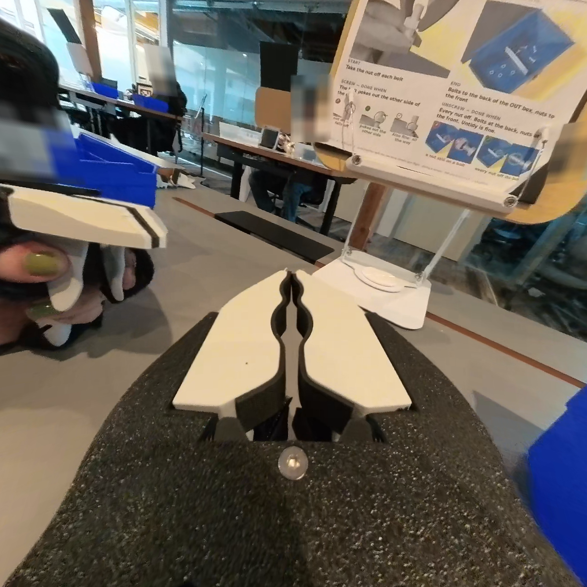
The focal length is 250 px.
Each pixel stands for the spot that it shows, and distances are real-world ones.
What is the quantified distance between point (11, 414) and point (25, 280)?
8.5 cm

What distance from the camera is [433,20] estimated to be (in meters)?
0.30

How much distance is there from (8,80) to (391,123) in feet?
1.18

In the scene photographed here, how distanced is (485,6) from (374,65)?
0.412 feet

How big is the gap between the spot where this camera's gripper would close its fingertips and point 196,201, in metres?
0.53

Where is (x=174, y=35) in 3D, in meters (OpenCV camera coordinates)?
(-2.097, -4.524, 4.325)

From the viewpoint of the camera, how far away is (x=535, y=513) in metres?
0.16

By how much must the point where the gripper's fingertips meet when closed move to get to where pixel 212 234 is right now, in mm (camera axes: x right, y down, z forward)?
(-142, -93, 293)

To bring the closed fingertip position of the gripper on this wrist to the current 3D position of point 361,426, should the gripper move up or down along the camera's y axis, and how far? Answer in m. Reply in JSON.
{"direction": "down", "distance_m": 0.042}

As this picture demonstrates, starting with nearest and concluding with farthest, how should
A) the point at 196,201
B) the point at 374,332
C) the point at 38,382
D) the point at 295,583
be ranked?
the point at 295,583 < the point at 374,332 < the point at 38,382 < the point at 196,201

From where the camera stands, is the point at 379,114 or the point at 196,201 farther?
the point at 196,201

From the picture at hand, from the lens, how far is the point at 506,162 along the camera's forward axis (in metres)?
0.30

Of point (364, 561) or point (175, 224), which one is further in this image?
point (175, 224)

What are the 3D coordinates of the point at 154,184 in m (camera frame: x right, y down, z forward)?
(-0.182, -0.142, 0.321)

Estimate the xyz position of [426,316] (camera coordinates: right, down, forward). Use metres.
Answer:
(0.194, 0.034, 0.359)

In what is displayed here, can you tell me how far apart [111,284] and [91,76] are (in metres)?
3.85

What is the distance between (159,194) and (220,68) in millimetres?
5250

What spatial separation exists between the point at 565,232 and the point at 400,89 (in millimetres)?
3556

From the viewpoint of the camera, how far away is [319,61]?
12.152 ft

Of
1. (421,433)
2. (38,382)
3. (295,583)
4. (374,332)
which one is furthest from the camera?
(38,382)

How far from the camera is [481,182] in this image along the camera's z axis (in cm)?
31.0

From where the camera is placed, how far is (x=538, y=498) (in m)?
0.17

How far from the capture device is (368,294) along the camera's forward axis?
0.37 m

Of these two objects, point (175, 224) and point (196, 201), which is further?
point (196, 201)

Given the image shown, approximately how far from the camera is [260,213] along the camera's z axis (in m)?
0.61

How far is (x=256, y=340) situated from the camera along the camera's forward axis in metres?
0.08

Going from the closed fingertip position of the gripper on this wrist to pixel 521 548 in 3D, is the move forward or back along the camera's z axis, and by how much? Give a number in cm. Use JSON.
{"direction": "back", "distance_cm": 10.1}
